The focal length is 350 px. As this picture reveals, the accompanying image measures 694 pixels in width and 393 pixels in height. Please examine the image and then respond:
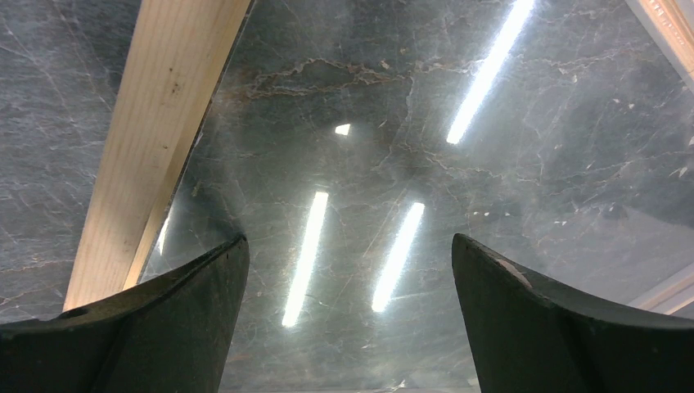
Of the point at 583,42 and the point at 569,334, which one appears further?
the point at 583,42

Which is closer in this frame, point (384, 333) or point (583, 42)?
point (583, 42)

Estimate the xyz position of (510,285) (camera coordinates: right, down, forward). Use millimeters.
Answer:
(41, 23, 92)

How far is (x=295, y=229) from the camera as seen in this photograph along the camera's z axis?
0.153 meters

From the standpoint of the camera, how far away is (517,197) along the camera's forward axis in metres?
0.177

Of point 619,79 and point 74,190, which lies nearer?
point 74,190

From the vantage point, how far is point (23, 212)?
0.116 metres

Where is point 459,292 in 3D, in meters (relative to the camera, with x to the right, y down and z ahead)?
(0.041, 0.037, 0.136)

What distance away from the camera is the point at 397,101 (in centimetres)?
12.3

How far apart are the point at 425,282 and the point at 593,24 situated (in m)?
0.147

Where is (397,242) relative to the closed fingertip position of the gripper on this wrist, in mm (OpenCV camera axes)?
(24, 4, 28)

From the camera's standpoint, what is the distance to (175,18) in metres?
0.073

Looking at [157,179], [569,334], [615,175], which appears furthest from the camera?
[615,175]

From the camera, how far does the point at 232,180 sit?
128mm

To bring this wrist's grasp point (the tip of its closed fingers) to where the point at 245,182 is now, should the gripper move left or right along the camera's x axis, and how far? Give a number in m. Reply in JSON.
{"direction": "left", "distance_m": 0.037}

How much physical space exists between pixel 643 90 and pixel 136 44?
0.611ft

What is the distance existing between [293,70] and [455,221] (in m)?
0.111

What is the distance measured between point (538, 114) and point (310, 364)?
0.687 ft

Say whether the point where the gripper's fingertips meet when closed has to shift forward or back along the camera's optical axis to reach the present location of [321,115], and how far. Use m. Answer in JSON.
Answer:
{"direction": "back", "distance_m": 0.030}

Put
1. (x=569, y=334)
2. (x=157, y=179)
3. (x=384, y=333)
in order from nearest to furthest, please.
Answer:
(x=569, y=334) < (x=157, y=179) < (x=384, y=333)

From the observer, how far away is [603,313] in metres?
0.068

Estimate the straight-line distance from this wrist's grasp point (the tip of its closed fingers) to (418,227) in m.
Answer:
0.042

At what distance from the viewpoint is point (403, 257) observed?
187mm

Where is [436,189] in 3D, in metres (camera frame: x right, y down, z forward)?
(0.038, -0.004, 0.158)

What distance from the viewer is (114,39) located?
0.296 feet

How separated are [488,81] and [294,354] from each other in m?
0.195

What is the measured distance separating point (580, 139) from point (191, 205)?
0.555 feet
